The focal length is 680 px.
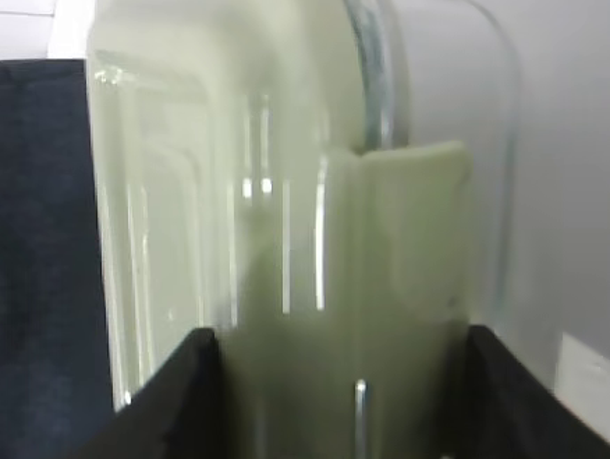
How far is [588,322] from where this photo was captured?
0.125 meters

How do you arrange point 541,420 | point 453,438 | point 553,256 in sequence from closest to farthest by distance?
point 541,420
point 453,438
point 553,256

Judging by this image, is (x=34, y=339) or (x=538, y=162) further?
(x=34, y=339)

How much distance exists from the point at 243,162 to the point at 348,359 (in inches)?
1.27

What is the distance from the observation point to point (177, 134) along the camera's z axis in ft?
0.398

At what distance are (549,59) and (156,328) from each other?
9.5 cm

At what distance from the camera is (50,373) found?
328 mm

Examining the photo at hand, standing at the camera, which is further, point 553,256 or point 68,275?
point 68,275

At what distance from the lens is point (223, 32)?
0.340 ft

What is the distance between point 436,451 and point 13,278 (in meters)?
0.257

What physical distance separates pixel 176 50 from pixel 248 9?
0.059 feet

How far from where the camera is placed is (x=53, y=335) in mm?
326

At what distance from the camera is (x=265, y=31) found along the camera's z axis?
99 mm

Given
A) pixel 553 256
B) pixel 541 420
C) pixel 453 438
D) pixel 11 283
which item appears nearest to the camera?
pixel 541 420

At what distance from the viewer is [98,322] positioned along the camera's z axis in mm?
339

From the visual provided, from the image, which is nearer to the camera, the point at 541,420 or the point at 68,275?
the point at 541,420

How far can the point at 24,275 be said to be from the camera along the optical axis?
317mm

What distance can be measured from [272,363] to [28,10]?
0.717 meters

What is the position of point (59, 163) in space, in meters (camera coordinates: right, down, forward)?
(-0.116, -0.031, 0.331)

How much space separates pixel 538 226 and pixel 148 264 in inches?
3.13

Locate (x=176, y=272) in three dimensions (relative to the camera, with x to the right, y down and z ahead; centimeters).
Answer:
(-2.5, 0.8, 13.4)

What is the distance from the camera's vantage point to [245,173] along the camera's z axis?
101mm

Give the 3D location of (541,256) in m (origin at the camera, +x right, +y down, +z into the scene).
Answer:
(0.047, 0.005, 0.135)
